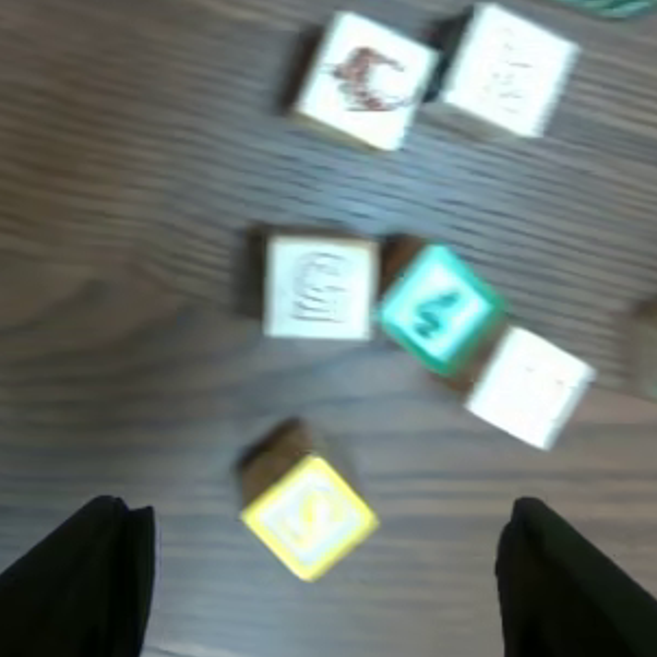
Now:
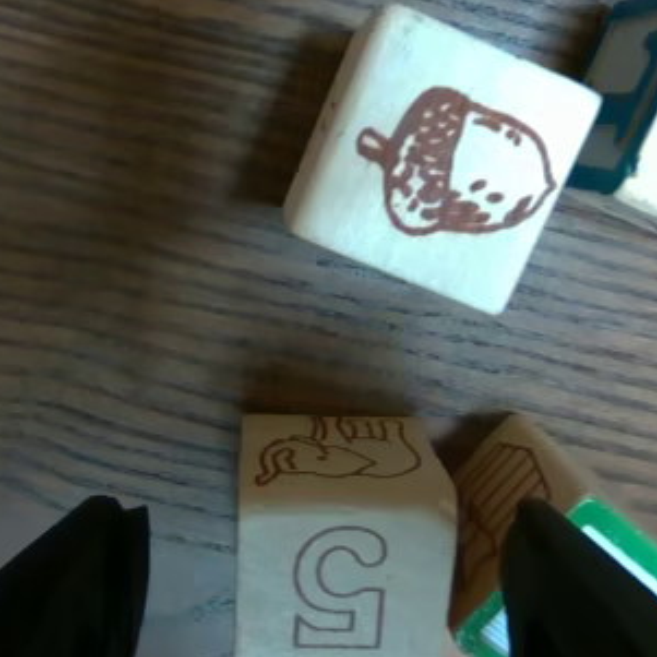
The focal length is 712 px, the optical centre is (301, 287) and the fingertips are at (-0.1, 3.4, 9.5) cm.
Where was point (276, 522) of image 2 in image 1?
[287, 248]
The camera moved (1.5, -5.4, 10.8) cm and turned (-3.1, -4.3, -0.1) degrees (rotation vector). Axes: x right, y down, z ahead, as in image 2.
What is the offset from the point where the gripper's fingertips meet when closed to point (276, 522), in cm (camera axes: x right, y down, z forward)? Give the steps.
Same point in image 1: (287, 248)
Lens distortion: small
Without the rotation = (287, 248) rotated by (3.1, 4.3, 0.1) degrees = (341, 209)
Parallax in y = 209 - 522 = -313 px
Pixels from centre = 209 - 287 = -78 px
Depth = (focal length × move down - pixels from centre × move ahead) / parallax = (712 × (-5.4) - (-78) × 10.8) / (-313) = (-3844.8 - (-842.4)) / (-313) = -3002.4 / (-313) = 9.6 cm
Right of the camera = (x - centre x) × depth / focal length = (276 - 301) × 9.6 / 712 = -0.3 cm
Down from the camera = (y - centre y) × depth / focal length = (522 - 287) × 9.6 / 712 = 3.2 cm
Offset = (right, down, depth) - fingertips = (-0.3, 3.2, 9.6) - (-0.1, 3.4, 9.5) = (-0.2, -0.2, 0.1) cm
Between the fingers? yes
